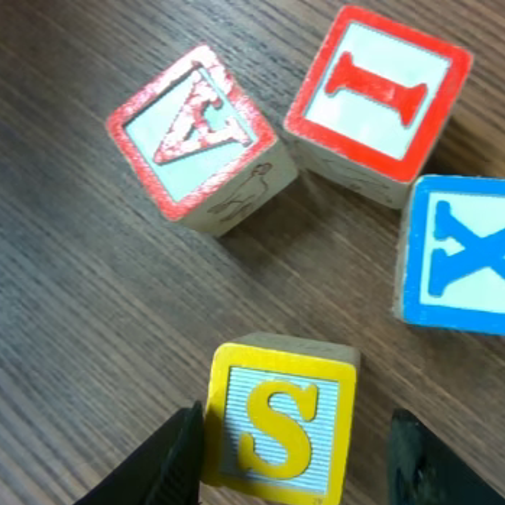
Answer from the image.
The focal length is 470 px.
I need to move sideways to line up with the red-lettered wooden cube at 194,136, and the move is 2.2 cm to the left.
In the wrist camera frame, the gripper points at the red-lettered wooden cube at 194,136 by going up.
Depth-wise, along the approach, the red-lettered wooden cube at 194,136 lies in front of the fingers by 3.2 cm.
